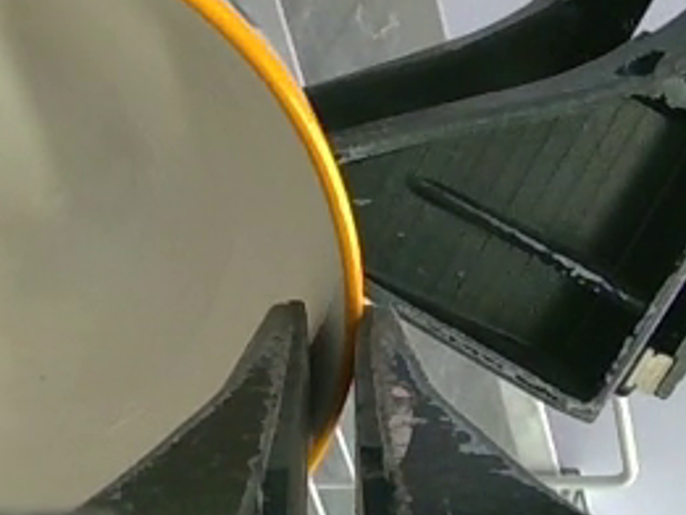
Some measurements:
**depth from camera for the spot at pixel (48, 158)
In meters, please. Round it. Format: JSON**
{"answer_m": 0.16}

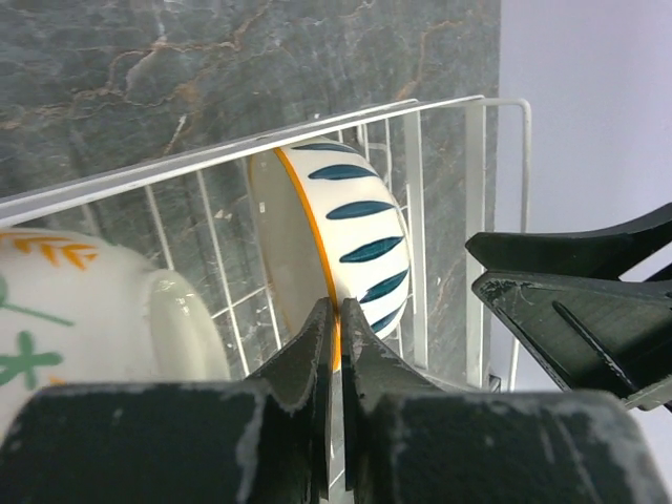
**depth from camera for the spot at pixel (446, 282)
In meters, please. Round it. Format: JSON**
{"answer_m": 0.54}

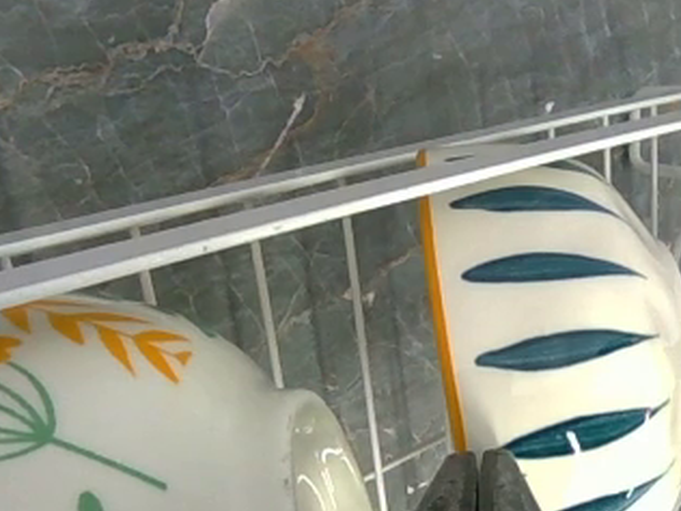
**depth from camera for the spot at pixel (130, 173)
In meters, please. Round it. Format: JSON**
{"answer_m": 0.23}

